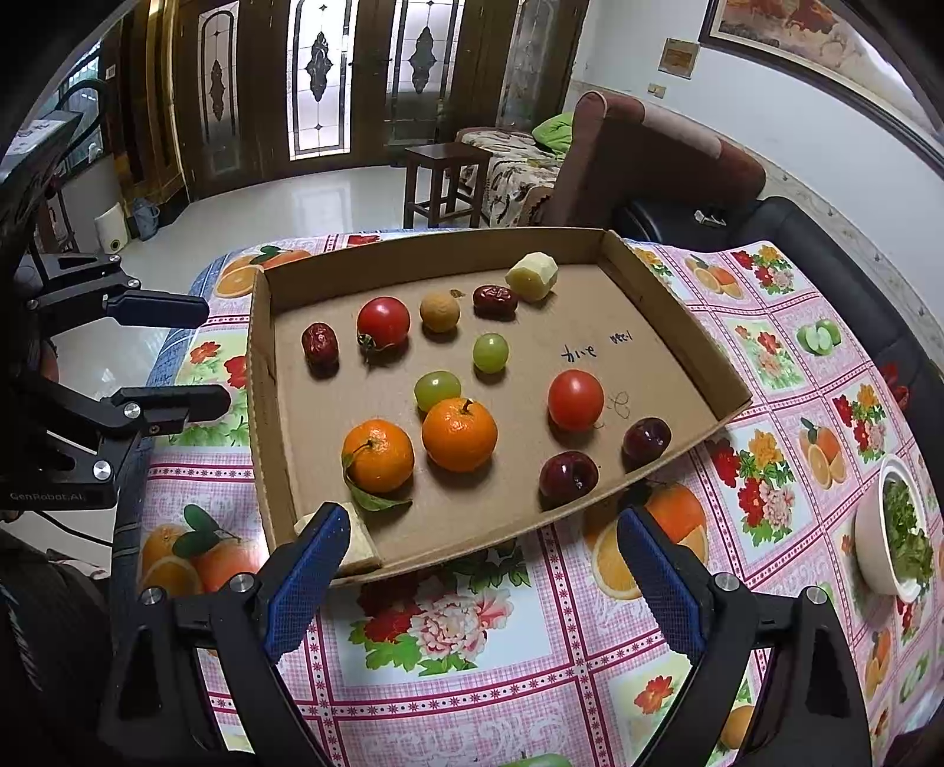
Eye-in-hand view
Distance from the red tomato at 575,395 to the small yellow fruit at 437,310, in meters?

My estimate is 0.100 metres.

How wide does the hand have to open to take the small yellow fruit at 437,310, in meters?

Looks like 0.026 metres.

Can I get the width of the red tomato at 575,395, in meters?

I'd put it at 0.031 metres.

